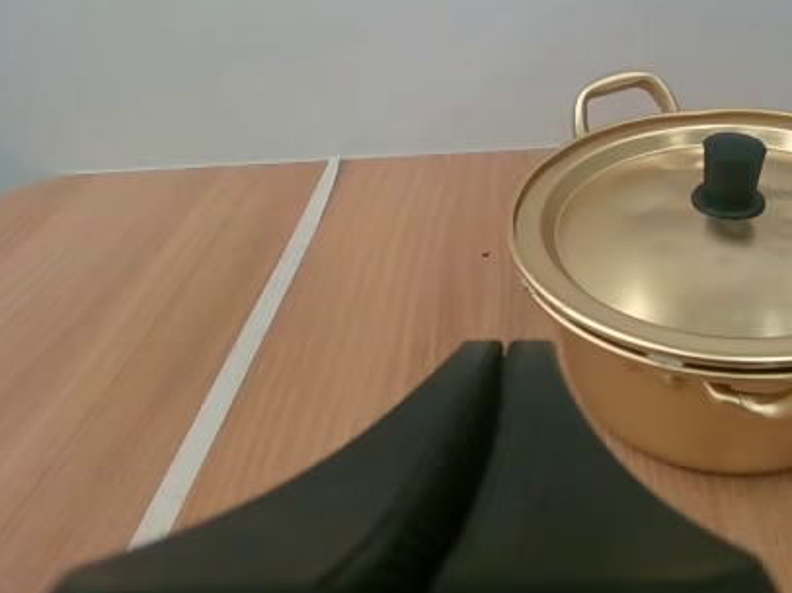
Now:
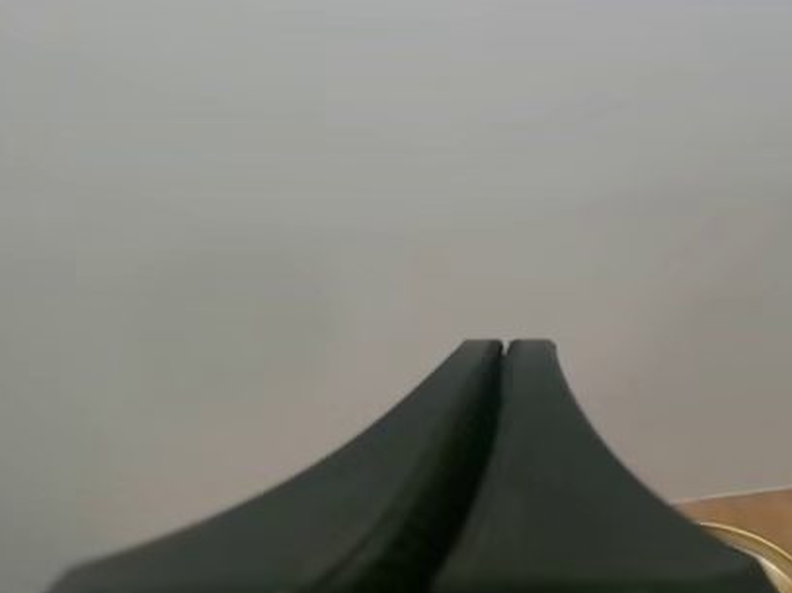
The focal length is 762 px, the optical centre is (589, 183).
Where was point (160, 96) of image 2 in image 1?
out of view
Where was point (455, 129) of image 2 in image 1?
out of view
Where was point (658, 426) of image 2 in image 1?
[697, 31]
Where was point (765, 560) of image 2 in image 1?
out of view
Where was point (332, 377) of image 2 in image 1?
out of view
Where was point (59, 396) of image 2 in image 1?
out of view
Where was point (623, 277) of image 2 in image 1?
out of view
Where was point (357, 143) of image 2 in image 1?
out of view
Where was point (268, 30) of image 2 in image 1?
out of view
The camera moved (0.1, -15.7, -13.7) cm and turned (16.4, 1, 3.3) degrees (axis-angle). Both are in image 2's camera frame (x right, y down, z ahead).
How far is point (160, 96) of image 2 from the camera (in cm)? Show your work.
In image 1: out of view, so can't triangulate
Depth ≈ 52.2 cm
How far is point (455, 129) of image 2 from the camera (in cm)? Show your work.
In image 1: out of view, so can't triangulate
Depth ≈ 54.3 cm
